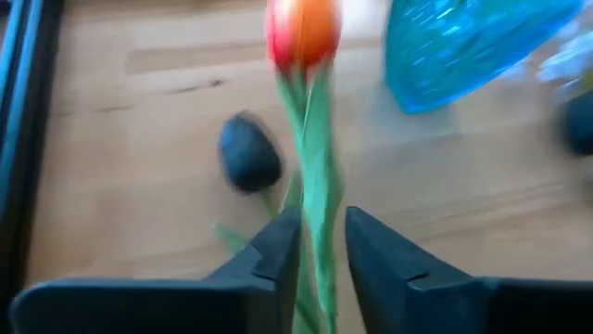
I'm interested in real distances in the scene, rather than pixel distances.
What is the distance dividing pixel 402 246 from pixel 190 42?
23.7 cm

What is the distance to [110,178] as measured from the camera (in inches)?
7.57

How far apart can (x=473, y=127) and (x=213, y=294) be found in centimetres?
24.3

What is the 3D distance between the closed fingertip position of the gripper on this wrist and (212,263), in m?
0.10

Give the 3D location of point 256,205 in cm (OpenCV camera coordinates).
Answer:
(-2.7, 2.3, 19.1)

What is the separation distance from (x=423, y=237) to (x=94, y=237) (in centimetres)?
20.1

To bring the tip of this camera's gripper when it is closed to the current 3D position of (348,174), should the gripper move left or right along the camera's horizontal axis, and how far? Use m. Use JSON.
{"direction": "right", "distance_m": 0.024}

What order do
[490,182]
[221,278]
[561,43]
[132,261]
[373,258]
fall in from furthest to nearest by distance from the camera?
[561,43] > [490,182] > [132,261] > [373,258] > [221,278]

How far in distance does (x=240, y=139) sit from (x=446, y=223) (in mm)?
141

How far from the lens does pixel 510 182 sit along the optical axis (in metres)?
0.21

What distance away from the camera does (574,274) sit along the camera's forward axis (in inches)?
7.31

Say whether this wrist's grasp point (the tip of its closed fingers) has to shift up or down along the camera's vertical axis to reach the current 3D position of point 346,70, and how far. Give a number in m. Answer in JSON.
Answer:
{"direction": "up", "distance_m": 0.099}

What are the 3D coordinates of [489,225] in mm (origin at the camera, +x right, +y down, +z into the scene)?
(125, 37, 195)

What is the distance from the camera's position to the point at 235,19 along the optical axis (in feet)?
0.84

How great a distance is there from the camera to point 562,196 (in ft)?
0.68

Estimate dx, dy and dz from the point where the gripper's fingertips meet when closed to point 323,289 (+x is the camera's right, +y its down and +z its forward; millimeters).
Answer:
(4, 49, 61)

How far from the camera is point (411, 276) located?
0.06m

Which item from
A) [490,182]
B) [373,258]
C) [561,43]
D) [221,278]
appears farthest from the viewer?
[561,43]

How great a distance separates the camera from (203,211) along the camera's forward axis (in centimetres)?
18.7

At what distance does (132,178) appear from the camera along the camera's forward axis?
193mm

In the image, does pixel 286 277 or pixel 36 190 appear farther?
pixel 36 190

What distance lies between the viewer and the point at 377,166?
207mm

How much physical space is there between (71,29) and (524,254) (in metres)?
0.37

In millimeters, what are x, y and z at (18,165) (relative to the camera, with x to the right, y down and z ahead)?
(-174, -3, 185)

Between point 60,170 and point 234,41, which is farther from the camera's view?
point 234,41

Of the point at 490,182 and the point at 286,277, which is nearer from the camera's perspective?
the point at 286,277

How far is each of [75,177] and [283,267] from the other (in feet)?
0.62
